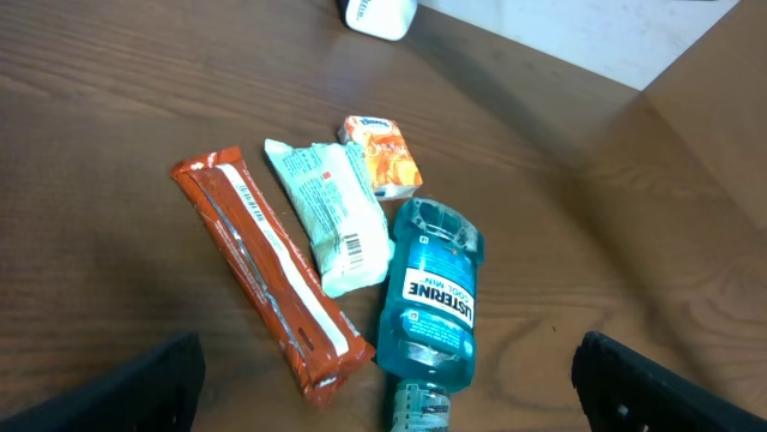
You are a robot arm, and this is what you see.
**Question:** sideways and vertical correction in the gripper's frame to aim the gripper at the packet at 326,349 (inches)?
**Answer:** Shift 1.3 inches left and 3.9 inches down.

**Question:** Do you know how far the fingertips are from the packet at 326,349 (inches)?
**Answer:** It measures 5.7 inches.

